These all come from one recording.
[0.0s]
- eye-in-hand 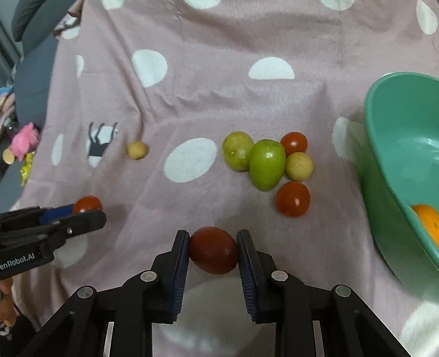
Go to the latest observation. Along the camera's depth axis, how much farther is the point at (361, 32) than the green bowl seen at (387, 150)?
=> approx. 0.054 metres
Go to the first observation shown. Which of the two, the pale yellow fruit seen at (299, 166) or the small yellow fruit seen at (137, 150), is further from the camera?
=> the small yellow fruit
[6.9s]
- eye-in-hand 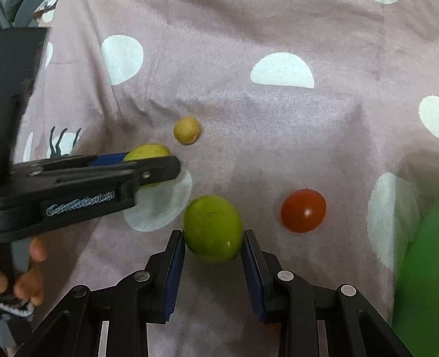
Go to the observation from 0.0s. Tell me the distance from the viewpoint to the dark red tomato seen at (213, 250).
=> approx. 0.105 metres
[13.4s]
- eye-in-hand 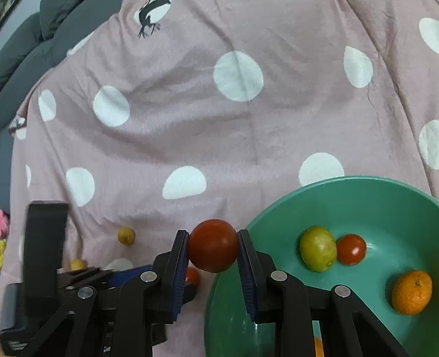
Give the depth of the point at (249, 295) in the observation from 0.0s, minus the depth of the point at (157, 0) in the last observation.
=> -0.161 metres
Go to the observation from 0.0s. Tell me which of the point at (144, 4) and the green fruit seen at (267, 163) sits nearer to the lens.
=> the green fruit seen at (267, 163)
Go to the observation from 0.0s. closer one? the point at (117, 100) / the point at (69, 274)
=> the point at (69, 274)
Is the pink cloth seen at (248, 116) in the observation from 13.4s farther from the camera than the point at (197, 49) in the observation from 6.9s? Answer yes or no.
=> yes
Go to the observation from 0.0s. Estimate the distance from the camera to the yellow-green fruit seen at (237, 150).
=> approx. 0.198 metres
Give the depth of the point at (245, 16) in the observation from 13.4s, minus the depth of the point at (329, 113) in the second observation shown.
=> 0.069 metres
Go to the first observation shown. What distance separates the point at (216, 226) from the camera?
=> approx. 0.186 metres
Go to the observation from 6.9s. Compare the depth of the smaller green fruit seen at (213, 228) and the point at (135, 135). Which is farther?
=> the point at (135, 135)
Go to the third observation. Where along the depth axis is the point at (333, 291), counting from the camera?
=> approx. 0.064 metres
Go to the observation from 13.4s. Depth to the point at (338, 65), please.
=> approx. 0.250 metres
